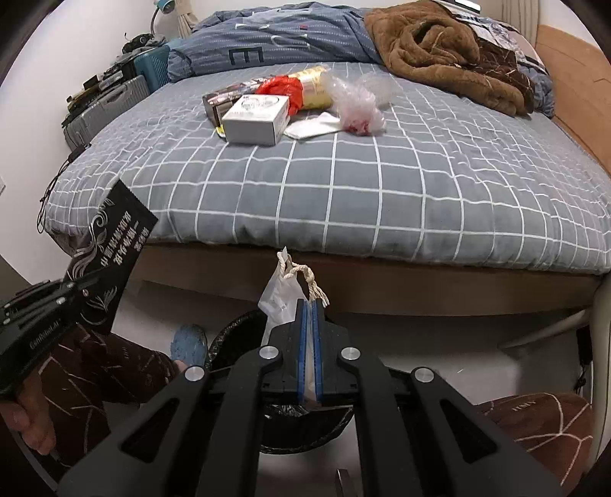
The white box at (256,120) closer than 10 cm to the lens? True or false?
False.

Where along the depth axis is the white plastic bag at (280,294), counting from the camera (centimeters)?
13.5 cm.

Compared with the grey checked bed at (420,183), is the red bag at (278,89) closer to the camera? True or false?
False.

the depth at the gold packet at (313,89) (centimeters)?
30.4 cm.

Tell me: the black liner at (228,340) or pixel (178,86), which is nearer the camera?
The black liner at (228,340).

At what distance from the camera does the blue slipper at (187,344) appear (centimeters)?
57.9 cm.

